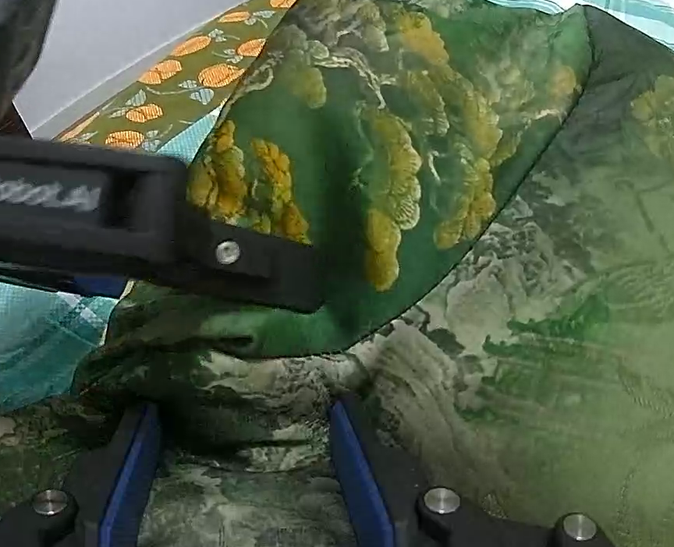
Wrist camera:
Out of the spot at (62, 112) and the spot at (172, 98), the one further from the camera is the spot at (62, 112).
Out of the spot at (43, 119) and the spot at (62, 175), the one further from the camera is the spot at (43, 119).
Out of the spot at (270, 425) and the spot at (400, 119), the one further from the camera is the spot at (400, 119).
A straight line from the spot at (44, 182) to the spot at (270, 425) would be 0.079 m long.
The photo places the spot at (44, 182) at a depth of 0.067 m.
